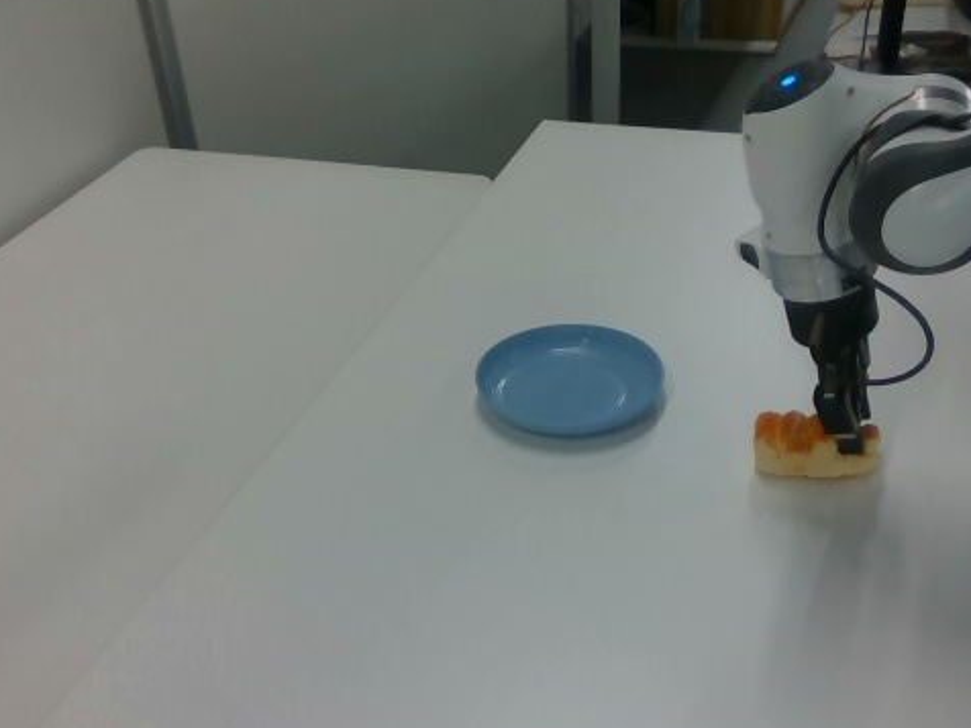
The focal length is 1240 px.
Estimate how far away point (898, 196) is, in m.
0.86
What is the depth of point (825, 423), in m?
1.08
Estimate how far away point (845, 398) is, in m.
1.05
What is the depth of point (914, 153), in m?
0.86
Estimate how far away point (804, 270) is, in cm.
100.5
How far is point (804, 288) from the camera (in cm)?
101.7
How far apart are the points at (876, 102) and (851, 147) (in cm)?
3.7
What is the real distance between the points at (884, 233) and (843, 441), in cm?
28.2
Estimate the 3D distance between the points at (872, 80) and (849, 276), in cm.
15.4
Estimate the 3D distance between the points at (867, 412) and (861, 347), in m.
0.09
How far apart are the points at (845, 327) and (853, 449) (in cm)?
13.3
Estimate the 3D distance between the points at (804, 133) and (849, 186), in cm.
6.4
